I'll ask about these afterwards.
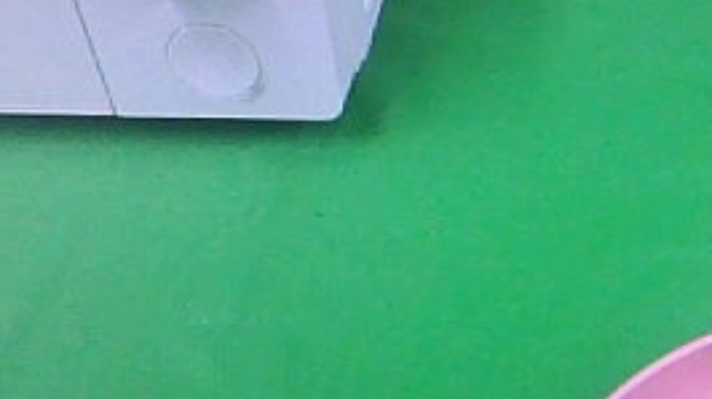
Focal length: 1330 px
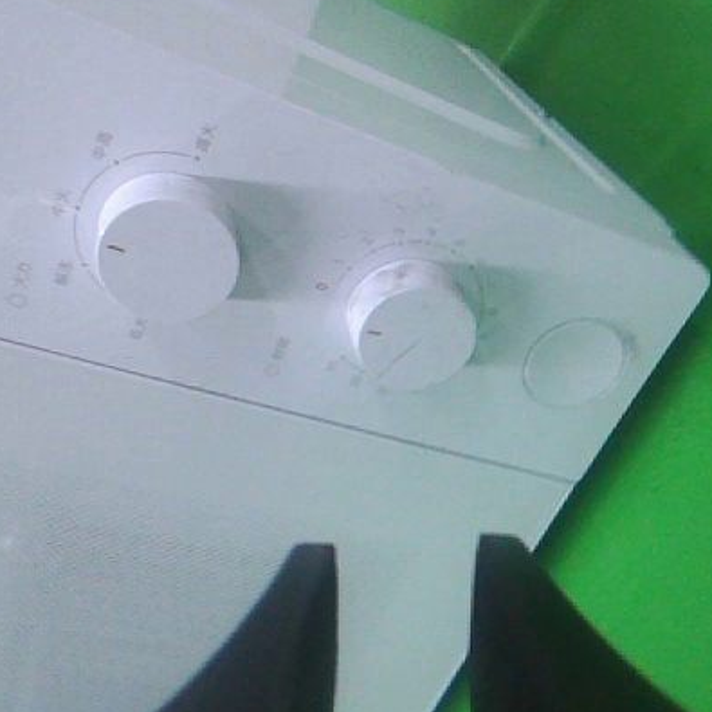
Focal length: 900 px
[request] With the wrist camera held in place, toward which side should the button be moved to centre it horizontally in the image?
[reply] left
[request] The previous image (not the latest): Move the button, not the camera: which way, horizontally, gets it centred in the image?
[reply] right
